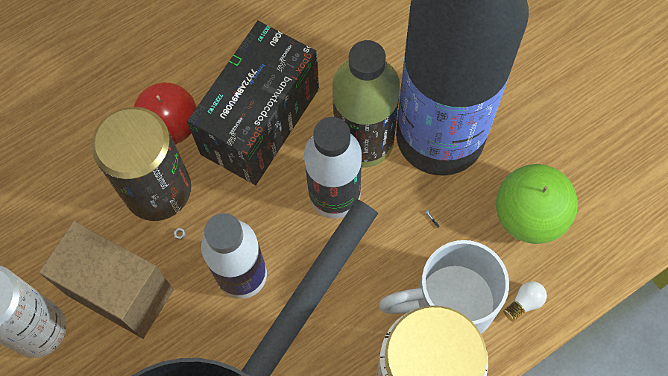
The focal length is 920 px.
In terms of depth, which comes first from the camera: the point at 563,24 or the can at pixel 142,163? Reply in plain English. The can at pixel 142,163 is the nearer one.
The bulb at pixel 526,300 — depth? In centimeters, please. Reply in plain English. The depth is 82.3 centimetres.
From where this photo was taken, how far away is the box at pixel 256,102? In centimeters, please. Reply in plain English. Around 83.0 centimetres.
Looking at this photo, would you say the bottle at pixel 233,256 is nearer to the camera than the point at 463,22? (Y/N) N.
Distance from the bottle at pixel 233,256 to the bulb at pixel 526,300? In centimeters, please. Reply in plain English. My estimate is 26.9 centimetres.
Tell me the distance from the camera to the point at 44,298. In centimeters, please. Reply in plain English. Roughly 79.3 centimetres from the viewpoint.
